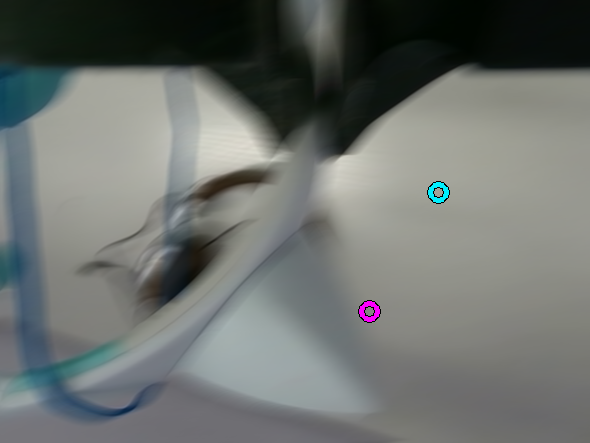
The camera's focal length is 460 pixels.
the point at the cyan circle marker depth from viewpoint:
416 mm
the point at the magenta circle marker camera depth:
466 mm
